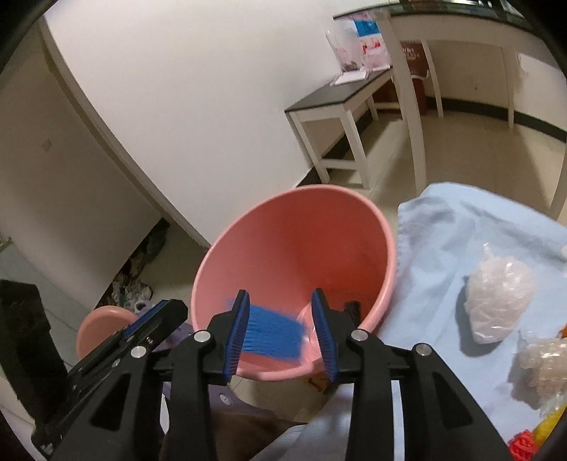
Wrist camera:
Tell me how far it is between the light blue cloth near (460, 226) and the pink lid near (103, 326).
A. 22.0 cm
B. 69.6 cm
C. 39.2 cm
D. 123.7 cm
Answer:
B
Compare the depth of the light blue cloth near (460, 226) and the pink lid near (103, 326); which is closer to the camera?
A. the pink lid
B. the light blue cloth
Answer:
B
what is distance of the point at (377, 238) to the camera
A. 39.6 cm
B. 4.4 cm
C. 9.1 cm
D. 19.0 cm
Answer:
D
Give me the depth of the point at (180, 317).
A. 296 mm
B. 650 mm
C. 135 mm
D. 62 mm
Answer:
C
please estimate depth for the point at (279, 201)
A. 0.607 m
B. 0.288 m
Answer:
B
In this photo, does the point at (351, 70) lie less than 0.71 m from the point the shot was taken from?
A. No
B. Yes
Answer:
A
